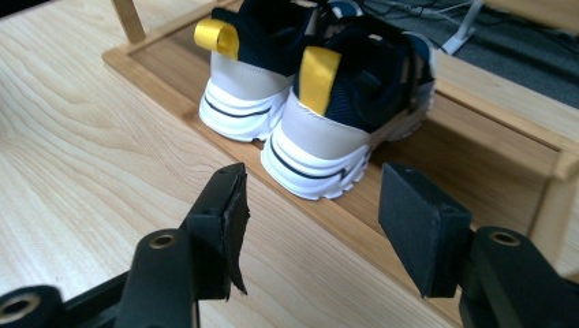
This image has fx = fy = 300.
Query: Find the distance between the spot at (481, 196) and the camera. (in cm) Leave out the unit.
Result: 25.1
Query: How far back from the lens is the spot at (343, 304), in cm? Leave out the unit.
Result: 20.3
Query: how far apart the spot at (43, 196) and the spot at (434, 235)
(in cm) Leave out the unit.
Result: 29.4
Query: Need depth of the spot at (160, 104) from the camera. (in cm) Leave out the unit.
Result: 30.5
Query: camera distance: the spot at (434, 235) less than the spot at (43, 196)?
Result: yes
